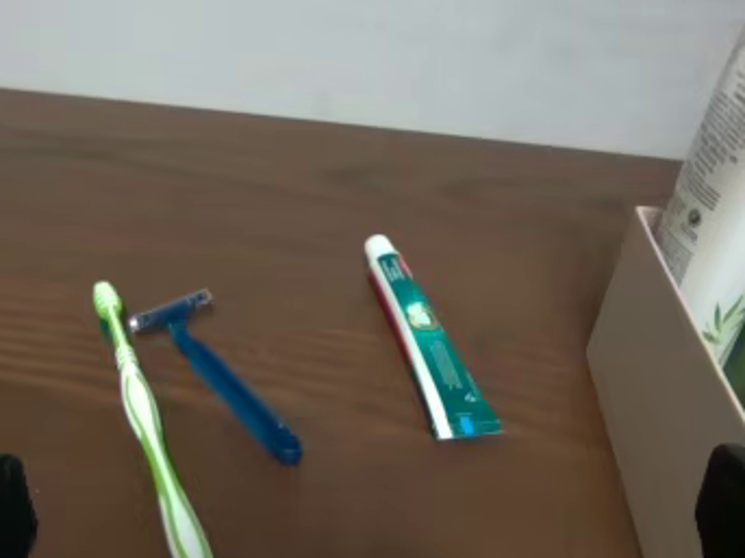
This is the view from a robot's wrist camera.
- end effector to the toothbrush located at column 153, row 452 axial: 6in.
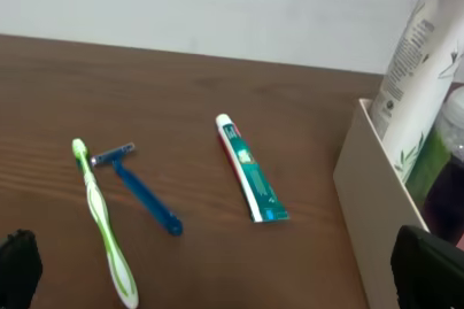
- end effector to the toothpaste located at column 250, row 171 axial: 9in.
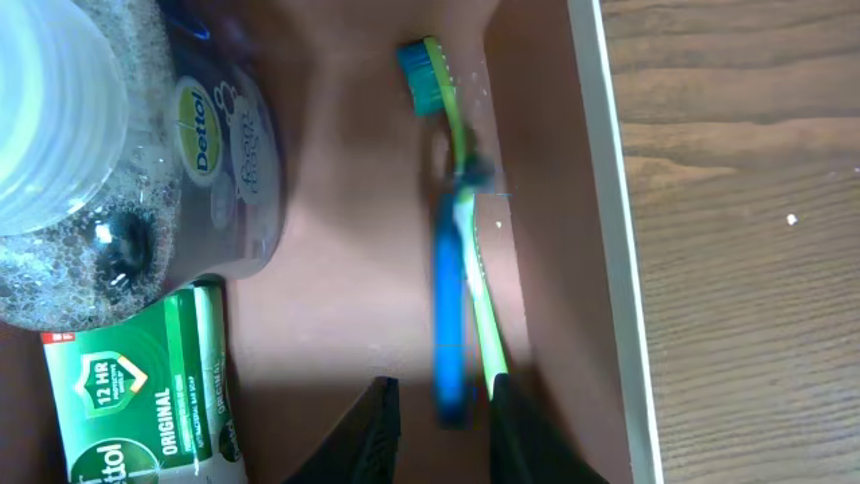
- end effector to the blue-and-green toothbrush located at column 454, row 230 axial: 4in.
